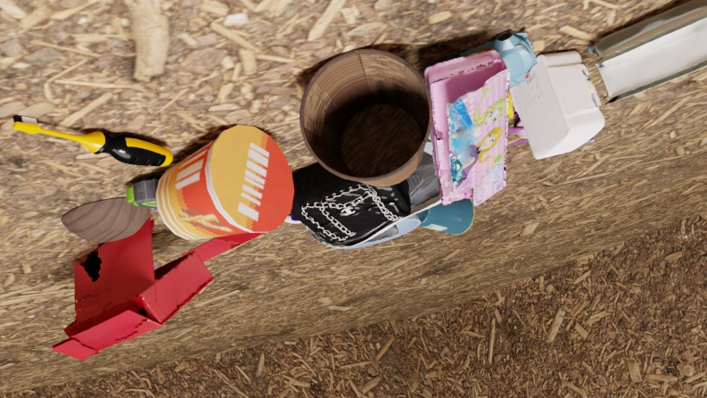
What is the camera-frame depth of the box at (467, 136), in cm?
90.5
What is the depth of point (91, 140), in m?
0.820
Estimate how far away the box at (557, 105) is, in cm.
98.8
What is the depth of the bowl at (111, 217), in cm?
110.0
